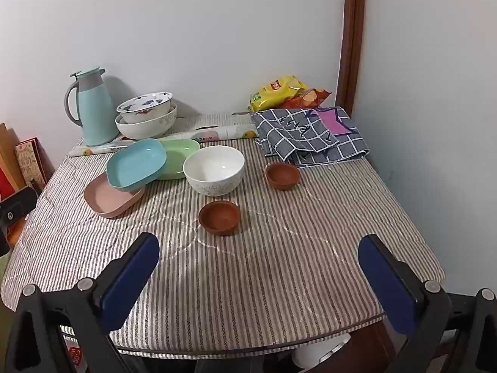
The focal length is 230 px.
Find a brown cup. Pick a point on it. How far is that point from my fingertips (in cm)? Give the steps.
Where the fingertips would meet: pixel (261, 233), depth ≈ 12.9 cm
Brown cup: pixel (219, 216), depth ≈ 40.6 cm
Forward = object depth - fingertip depth = 40.6 - 12.9 = 27.7 cm
Right of the fingertips ≈ -7.3 cm
Down from the fingertips ≈ 4.9 cm
Straight-line distance = sqrt(forward^2 + right^2 + down^2) = sqrt(27.7^2 + (-7.3)^2 + 4.9^2) = 29.1 cm
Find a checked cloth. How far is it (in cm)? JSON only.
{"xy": [311, 137], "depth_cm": 58.2}
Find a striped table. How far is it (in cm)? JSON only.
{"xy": [254, 274], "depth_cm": 32.8}
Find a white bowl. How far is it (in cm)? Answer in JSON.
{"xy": [214, 169], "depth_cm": 49.8}
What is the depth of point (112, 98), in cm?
66.2
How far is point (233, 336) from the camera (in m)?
0.25
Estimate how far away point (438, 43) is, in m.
0.35
